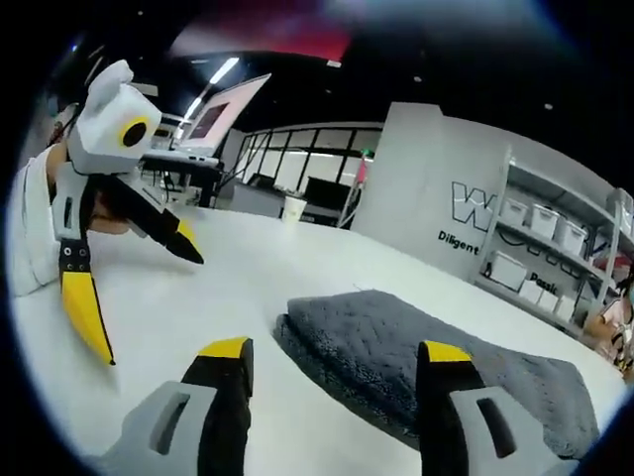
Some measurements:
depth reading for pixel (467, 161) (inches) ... 80
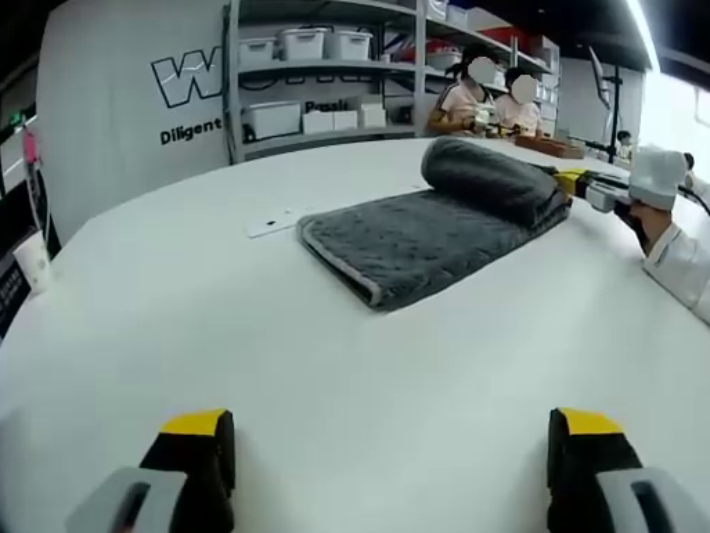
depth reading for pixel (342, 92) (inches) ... 98
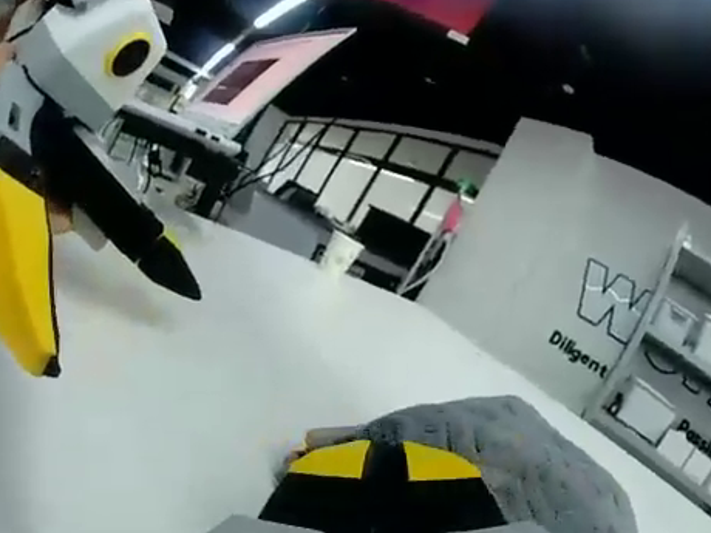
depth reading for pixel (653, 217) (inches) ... 69
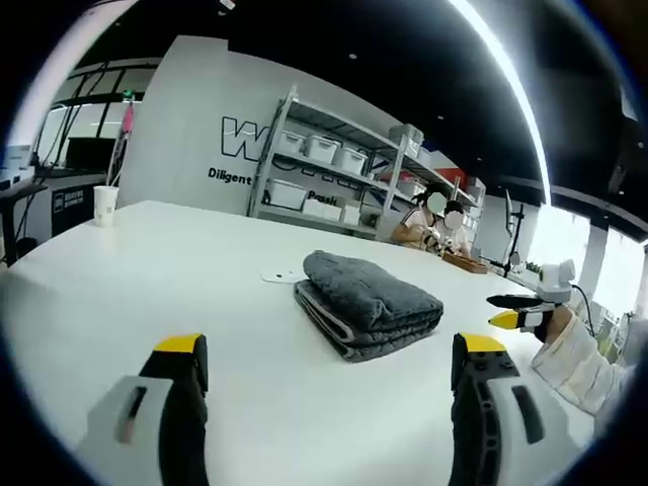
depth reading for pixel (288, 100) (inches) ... 67
